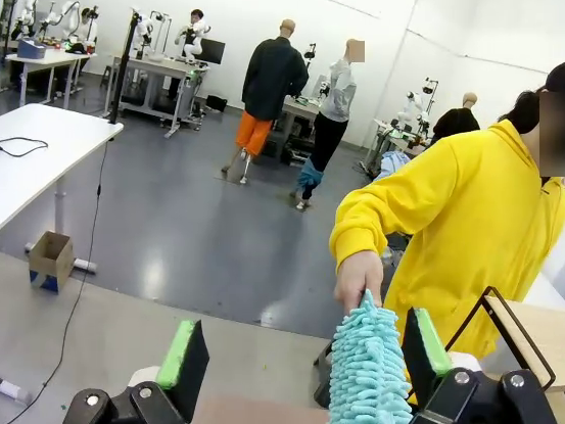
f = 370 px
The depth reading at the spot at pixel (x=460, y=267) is seventy-one centimetres.
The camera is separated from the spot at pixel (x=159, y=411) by nine centimetres.
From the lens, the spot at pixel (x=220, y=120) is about six hundred thirty-seven centimetres away.
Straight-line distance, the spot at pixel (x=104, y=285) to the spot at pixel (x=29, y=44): two hundred eighty-six centimetres.
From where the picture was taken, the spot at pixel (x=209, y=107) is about six hundred forty-nine centimetres away.
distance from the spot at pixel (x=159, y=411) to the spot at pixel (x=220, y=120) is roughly six hundred sixty centimetres
